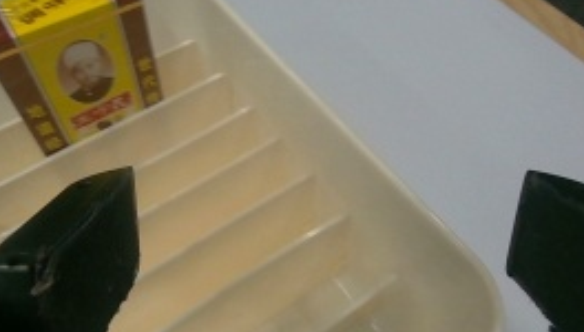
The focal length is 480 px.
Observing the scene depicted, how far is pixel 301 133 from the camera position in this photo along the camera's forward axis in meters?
0.210

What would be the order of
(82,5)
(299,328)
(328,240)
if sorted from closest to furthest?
(82,5) → (328,240) → (299,328)

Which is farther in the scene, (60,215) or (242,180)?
(242,180)

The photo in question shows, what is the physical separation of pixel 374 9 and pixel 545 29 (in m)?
0.147

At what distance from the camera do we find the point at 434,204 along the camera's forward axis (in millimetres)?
283

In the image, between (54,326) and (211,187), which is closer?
(54,326)

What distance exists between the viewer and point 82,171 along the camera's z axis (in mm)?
215

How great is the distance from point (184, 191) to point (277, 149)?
0.047 metres

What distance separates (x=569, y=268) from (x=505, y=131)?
0.258 m

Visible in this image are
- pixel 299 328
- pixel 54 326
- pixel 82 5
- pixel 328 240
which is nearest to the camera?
pixel 54 326

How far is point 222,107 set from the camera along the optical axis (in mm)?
243

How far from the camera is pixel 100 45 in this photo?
182mm

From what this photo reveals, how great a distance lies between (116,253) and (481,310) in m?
0.125

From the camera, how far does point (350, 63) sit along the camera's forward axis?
0.343 meters

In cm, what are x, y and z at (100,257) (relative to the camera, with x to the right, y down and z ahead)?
(-3.0, 1.5, 7.5)

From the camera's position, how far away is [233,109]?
0.810 ft

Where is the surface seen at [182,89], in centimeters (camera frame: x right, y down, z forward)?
(-5.8, -4.0, 25.1)

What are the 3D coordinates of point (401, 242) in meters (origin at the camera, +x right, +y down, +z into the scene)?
(0.042, 0.030, 0.187)

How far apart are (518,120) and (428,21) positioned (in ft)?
0.345

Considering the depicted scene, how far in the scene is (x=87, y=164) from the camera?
0.704ft

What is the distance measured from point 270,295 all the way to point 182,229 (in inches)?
1.91

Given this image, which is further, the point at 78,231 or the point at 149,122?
the point at 149,122

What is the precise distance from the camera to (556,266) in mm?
82
